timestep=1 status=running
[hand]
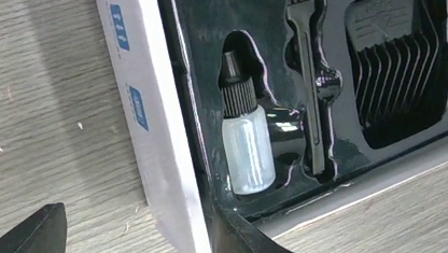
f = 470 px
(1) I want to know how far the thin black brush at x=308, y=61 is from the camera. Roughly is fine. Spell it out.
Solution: One hundred seventy-nine millimetres.
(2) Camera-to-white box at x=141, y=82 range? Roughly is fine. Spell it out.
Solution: One hundred fifty-seven millimetres.
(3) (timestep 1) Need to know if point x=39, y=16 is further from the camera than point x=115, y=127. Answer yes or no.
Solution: No.
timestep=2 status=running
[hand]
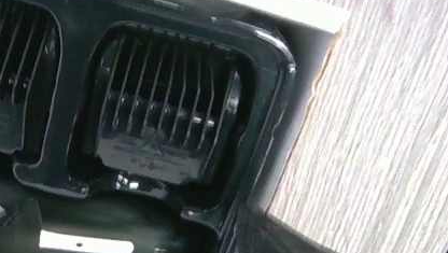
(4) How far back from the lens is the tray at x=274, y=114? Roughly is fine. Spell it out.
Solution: One hundred fifty millimetres.
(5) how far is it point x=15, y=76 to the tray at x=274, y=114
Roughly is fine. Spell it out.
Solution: Eighty-one millimetres.
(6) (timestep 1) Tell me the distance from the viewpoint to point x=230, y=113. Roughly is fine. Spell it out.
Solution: One hundred sixty-eight millimetres.
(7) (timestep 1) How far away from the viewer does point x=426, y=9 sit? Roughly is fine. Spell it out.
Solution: Two hundred eight millimetres.
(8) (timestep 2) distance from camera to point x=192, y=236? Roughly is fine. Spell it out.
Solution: One hundred seventy millimetres.
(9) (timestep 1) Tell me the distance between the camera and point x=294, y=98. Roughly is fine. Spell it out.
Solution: One hundred eighty millimetres.
